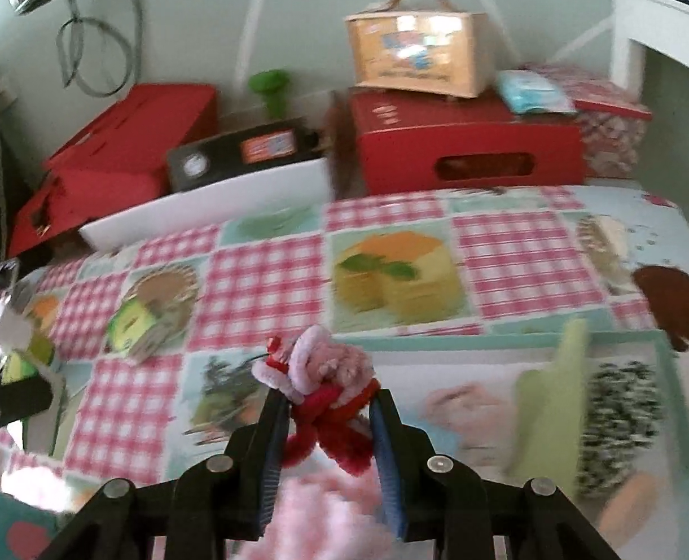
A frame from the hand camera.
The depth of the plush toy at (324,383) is 0.109 m.
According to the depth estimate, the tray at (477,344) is 0.208 m from the camera.
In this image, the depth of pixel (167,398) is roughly 0.242 m.
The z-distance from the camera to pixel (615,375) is 0.161 m.
